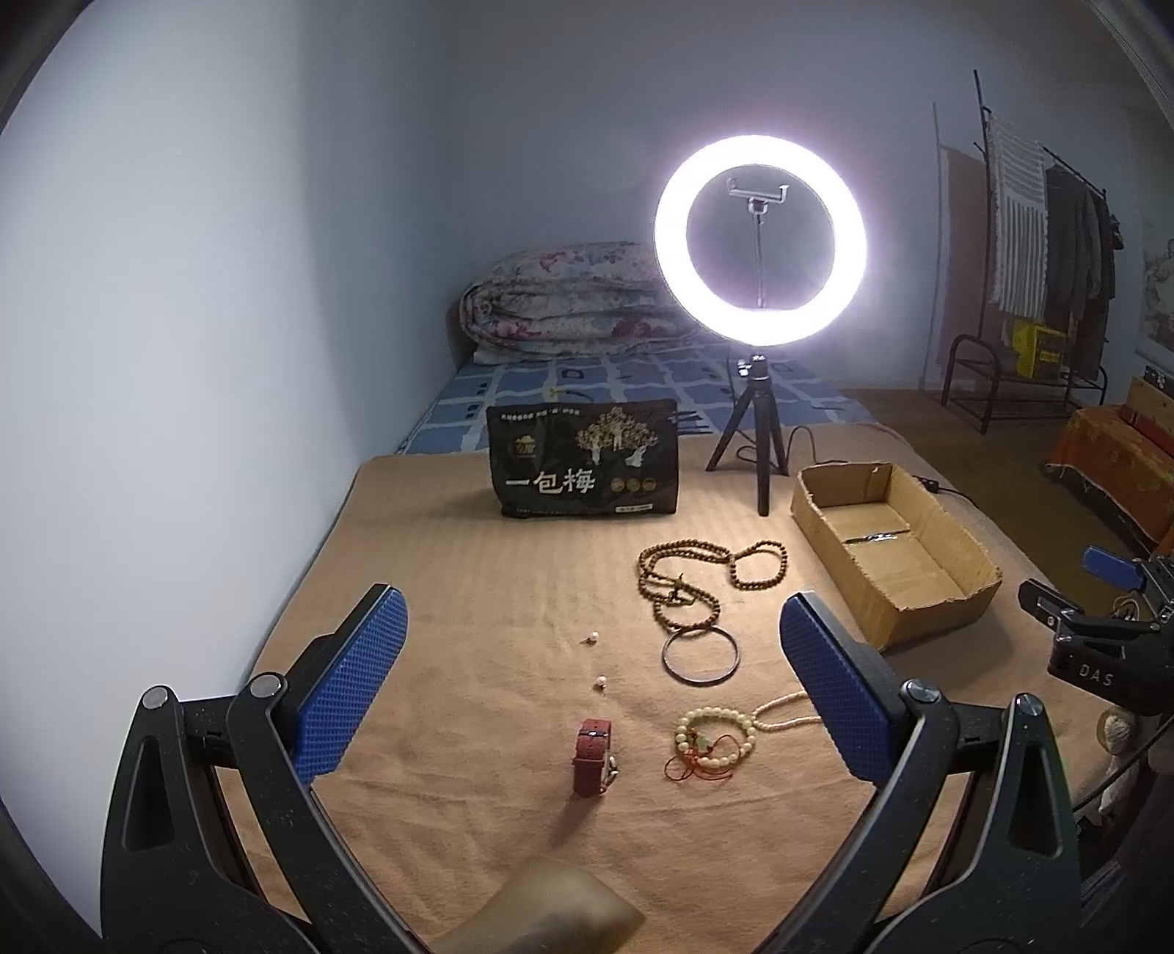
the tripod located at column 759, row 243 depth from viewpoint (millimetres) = 464
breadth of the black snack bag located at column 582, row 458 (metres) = 0.145
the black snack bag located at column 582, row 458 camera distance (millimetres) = 559
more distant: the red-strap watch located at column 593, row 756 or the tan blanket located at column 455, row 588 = tan blanket
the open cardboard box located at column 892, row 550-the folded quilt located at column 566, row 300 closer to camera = open cardboard box
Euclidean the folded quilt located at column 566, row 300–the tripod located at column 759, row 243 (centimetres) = 82.7
